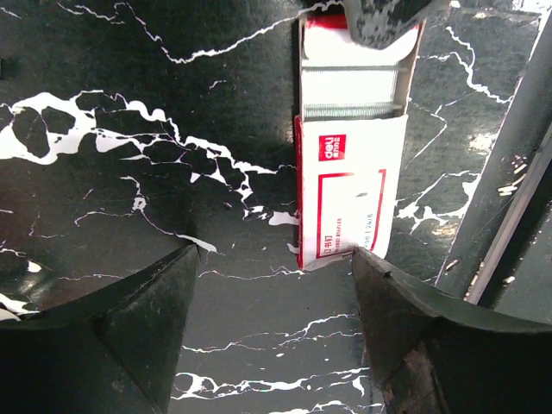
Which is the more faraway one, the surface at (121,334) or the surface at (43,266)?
The surface at (43,266).
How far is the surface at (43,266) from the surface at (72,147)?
6.0 cm.
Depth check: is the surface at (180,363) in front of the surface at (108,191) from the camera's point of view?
No.
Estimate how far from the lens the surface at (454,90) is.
12.9 cm.
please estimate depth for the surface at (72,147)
12.2 cm.
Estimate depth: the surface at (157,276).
10.4 cm.
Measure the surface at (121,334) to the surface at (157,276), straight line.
2.7 cm.
